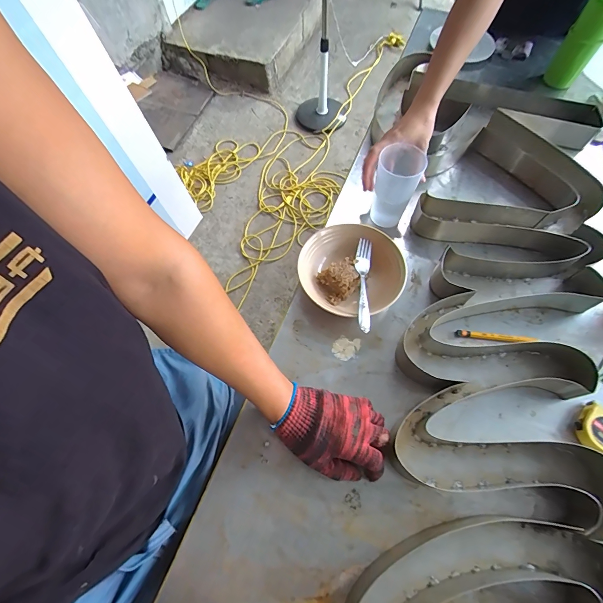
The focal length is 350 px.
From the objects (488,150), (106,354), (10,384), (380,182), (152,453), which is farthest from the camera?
(488,150)

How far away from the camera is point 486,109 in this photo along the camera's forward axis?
0.80 metres

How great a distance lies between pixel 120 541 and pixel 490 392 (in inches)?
20.37

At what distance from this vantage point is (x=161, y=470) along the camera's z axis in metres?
0.38

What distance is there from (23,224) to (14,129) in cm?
5.4

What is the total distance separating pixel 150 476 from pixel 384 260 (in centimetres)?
44.1

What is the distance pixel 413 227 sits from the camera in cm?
63.8

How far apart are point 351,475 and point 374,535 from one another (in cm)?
7.6

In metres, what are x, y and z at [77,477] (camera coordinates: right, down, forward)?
(-0.175, 0.138, 0.270)

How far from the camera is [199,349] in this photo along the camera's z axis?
1.215 ft

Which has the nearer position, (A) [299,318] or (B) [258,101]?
(A) [299,318]

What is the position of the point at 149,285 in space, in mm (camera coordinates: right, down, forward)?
(-143, -15, 324)

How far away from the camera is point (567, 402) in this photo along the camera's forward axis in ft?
1.65

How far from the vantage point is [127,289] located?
312 millimetres

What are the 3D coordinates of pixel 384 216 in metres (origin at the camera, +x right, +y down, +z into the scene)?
(0.152, -0.156, 0.634)

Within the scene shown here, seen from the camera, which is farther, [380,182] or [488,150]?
[488,150]

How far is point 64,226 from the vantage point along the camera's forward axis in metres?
0.24

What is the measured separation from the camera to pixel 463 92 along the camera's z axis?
0.79 meters

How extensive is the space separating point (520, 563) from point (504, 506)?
5.9 cm

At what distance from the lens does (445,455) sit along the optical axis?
0.47 m

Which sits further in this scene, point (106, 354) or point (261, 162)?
point (261, 162)

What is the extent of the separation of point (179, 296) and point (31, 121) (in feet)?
0.56

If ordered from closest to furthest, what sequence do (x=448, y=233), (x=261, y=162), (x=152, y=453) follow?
(x=152, y=453) → (x=448, y=233) → (x=261, y=162)
